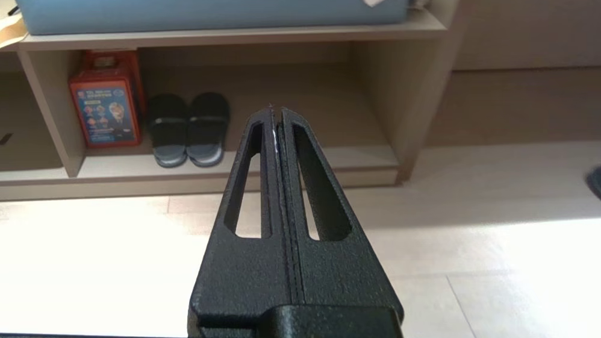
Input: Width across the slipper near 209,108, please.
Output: Approximately 0.099m.
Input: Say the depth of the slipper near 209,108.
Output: Approximately 1.077m.
